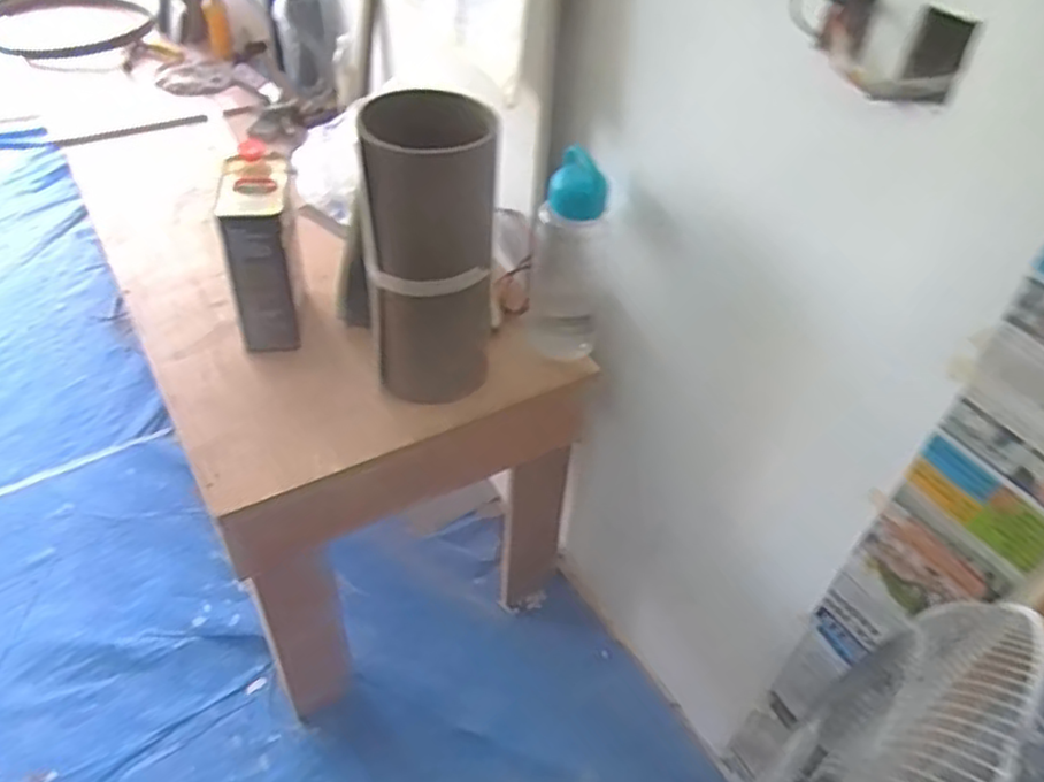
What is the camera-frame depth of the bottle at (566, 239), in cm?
119.8
